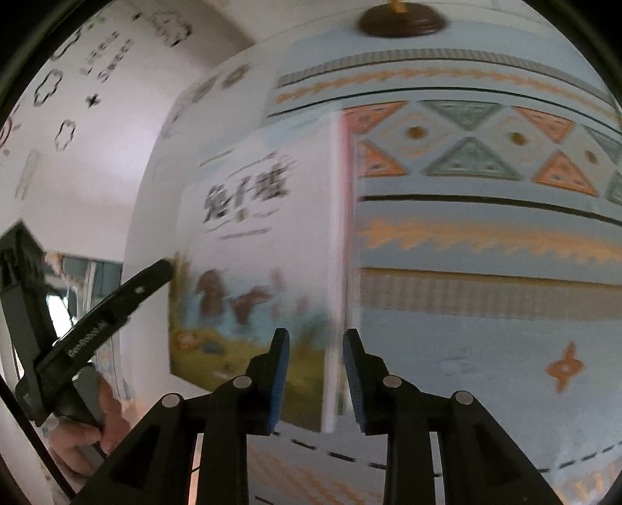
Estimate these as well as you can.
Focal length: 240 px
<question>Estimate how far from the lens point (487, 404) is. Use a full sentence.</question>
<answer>In camera coordinates, point (487, 404) has a depth of 12.9 cm.</answer>
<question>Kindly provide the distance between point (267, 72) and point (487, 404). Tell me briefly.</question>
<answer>Straight-line distance, point (267, 72) to point (487, 404): 50.9 cm.</answer>
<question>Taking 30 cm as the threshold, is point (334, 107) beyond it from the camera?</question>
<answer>no</answer>
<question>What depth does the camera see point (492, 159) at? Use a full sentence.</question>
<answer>The camera sees point (492, 159) at a depth of 14.3 cm.</answer>
